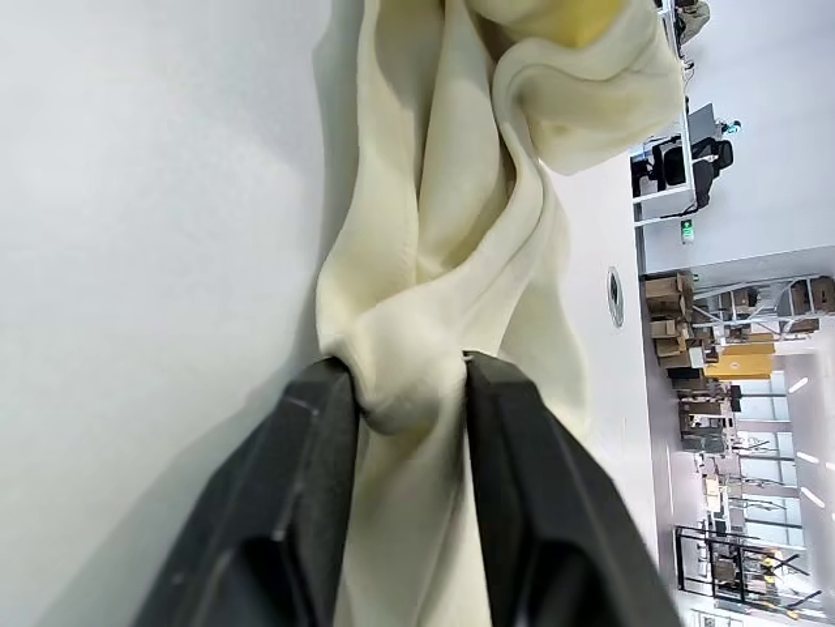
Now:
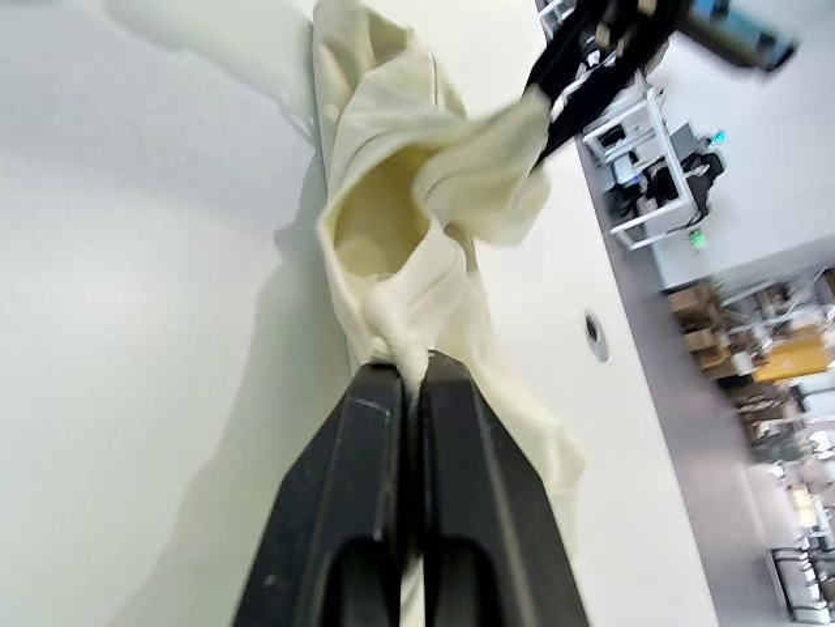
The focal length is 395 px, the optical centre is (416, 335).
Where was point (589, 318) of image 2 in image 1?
[613, 276]
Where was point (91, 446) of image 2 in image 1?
out of view
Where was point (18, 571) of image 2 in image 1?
out of view
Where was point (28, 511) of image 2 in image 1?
out of view
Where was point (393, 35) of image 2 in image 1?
out of view
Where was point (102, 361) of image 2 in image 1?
out of view
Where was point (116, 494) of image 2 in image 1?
out of view
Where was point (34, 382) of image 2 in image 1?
out of view
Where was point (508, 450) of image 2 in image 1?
on the gripper
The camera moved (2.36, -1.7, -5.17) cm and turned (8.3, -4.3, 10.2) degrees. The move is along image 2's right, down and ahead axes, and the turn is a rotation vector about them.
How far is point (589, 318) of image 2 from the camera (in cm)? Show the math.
In image 1: (613, 276)
Lens distortion: small
Without the rotation = (613, 276) rotated by (-8.3, 4.3, -10.2) degrees = (638, 295)
Disparity in x = 638 - 589 = 49 px
Pixels from centre = 638 - 416 = 222 px
Depth = (focal length · move right - pixels from centre · move ahead) / disparity = (395 · 2.36 - 222 · (-5.17)) / 49 = (932.2 - (-1147.74)) / 49 = 2079.94 / 49 = 42.4 cm
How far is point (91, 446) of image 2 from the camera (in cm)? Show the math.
In image 1: out of view, so can't triangulate
Estimated depth ≈ 9.5 cm
